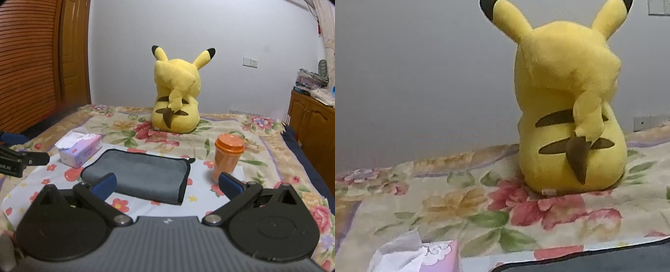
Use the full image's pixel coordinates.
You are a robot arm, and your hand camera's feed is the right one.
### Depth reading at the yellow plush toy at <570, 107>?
Around 0.72 meters.

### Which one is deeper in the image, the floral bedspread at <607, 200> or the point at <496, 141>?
The point at <496, 141>.

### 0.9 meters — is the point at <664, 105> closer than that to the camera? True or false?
False.

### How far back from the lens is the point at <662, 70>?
Around 1.70 meters.

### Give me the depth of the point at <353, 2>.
Around 1.60 meters.

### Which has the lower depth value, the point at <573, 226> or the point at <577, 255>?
The point at <577, 255>.

